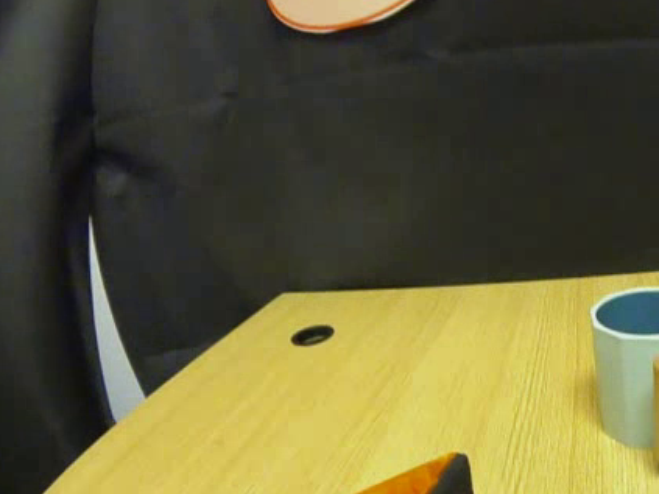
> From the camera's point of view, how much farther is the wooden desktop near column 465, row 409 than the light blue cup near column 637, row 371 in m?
~0.166 m.
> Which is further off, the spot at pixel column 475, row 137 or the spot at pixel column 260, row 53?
The spot at pixel column 260, row 53.
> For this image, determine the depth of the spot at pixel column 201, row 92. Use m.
~0.687 m.
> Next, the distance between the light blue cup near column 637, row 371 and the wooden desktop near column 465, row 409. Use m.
~0.198 m.
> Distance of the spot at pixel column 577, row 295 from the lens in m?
~0.556 m.
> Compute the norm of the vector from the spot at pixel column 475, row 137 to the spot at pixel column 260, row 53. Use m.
~0.316 m.
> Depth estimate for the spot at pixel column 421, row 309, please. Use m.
~0.664 m.
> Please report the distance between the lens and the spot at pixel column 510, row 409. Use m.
~0.408 m.
